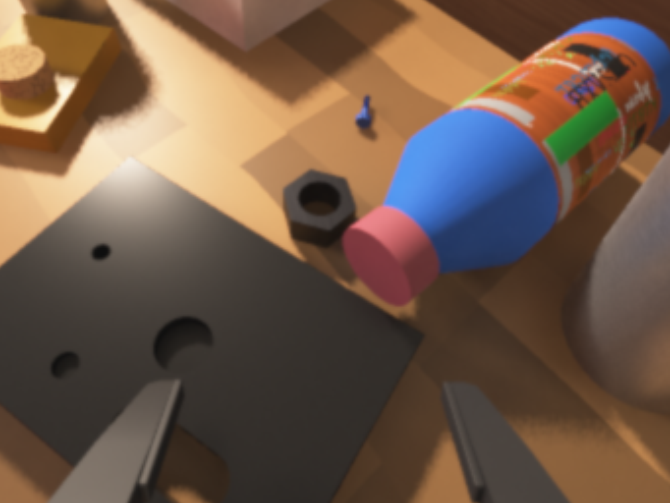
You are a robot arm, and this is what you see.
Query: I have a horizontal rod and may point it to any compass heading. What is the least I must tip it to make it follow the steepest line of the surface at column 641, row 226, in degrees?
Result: 82 degrees
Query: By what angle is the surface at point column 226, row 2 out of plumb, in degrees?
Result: 0 degrees
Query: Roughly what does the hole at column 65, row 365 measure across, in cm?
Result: 0.8 cm
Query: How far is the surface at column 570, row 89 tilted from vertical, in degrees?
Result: 87 degrees
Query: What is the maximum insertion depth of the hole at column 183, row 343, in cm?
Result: 0.6 cm
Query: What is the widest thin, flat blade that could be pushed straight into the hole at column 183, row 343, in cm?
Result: 1.8 cm
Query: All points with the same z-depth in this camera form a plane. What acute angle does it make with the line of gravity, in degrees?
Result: 59 degrees
